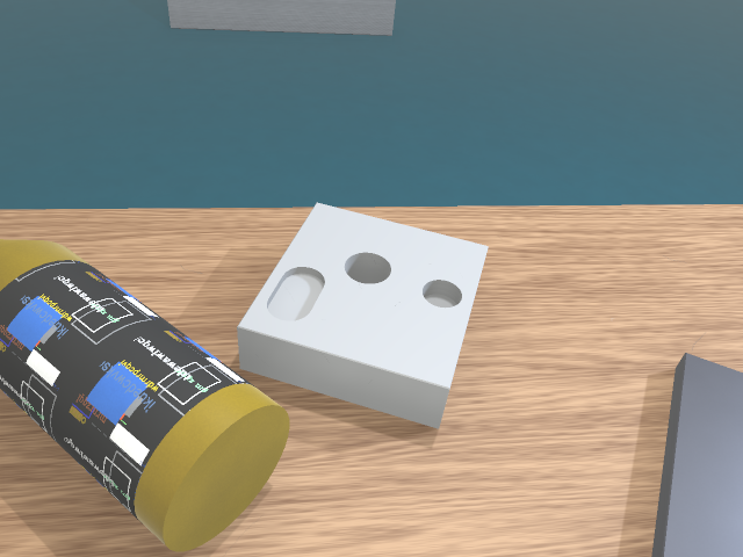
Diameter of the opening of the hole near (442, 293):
2 cm
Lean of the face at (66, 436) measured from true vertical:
13°
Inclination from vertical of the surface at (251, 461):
0°
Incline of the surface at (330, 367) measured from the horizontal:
90°
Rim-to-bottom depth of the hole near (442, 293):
1 cm
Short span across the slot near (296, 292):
2 cm
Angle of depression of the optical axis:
42°
